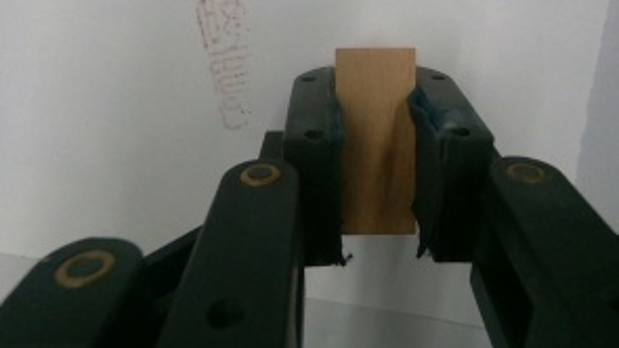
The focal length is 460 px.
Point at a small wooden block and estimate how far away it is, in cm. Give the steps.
Location: (374, 80)
Edges: (375, 49), (375, 233)
Apparent span = 233 - 49 = 184 px
Physical span ≈ 4.0 cm
Distance from the camera = focal length * physical span / apparent span = 460 * 4.0 / 184 = 10.0 cm
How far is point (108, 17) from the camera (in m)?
0.106
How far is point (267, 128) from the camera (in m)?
0.107
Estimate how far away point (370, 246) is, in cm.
10.9
